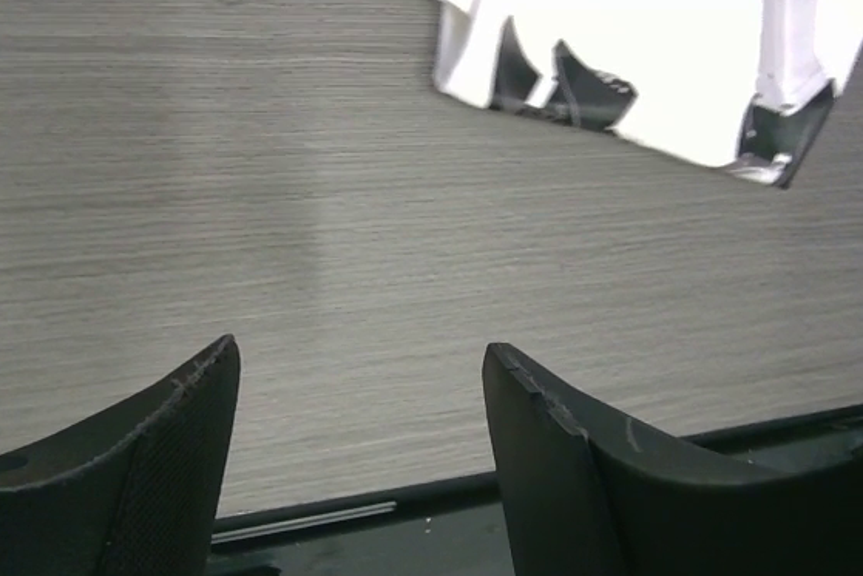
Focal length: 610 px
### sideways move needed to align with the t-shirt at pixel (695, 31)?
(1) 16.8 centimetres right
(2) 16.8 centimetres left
(1) 16.8 centimetres right

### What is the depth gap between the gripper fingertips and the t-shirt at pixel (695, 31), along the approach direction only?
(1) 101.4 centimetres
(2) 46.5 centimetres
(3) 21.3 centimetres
(3) 21.3 centimetres

